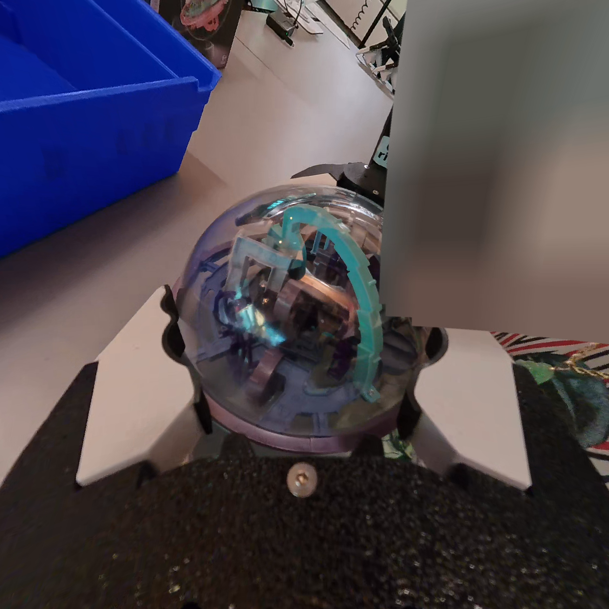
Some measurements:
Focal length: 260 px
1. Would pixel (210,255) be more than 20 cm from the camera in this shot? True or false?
False
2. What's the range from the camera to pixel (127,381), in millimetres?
74 mm
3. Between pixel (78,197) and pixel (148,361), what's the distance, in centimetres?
17.1 cm
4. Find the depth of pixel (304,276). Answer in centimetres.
11.1 cm
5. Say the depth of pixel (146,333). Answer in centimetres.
9.2 cm
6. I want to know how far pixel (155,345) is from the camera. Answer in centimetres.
8.7 cm
